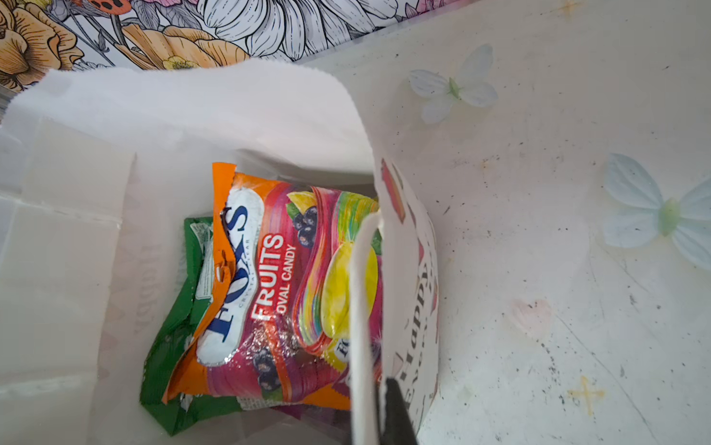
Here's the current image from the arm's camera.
Input: Of the spot at pixel [539, 71] and the spot at pixel [54, 236], which one is farther from the camera?
Output: the spot at pixel [539, 71]
Input: hey which is further back, the spot at pixel [636, 207] or the spot at pixel [573, 24]
Output: the spot at pixel [573, 24]
Input: Looking at this photo, what's the depth of the spot at pixel [671, 161]? Round it.
Output: about 0.26 m
